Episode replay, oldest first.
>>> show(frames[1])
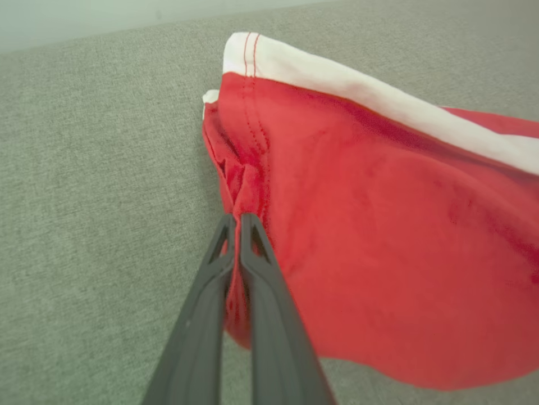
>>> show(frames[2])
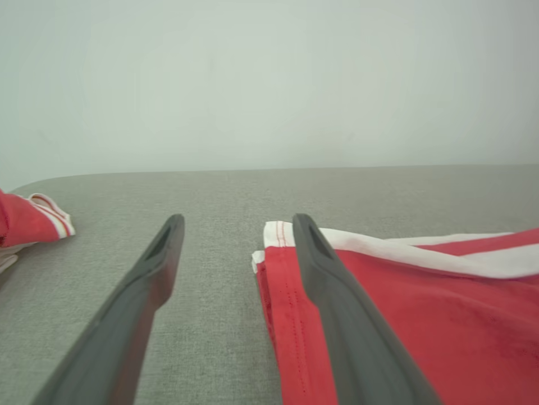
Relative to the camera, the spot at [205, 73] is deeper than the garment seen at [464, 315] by 11.2 in.
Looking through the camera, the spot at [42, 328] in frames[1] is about 4.0 in away.
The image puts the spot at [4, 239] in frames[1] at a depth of 4.5 in.
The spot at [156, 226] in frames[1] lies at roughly 5.3 in from the camera.
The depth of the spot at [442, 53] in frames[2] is 20.6 in.
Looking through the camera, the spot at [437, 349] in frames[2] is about 6.8 in away.
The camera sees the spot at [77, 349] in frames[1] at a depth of 4.0 in.
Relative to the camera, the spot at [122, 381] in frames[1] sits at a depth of 4.0 in.
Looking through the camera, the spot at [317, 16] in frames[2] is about 18.1 in away.
